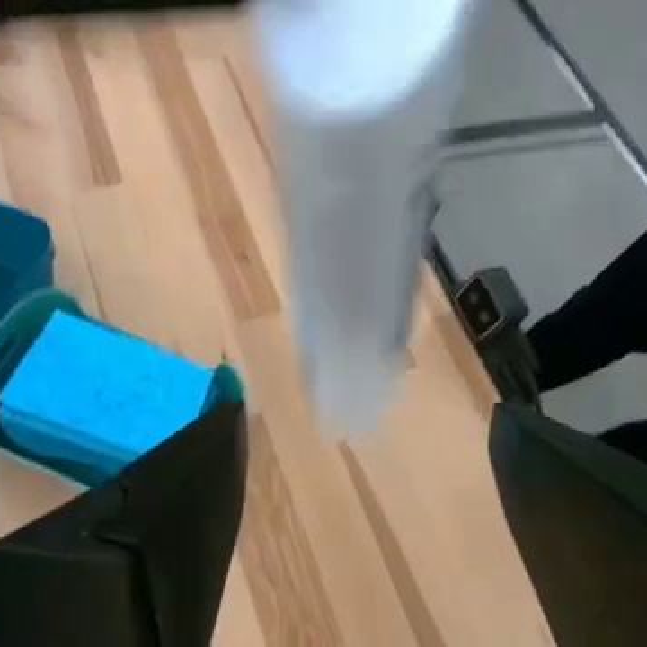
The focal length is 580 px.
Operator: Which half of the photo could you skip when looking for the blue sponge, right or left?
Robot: right
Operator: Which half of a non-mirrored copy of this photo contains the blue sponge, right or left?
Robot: left
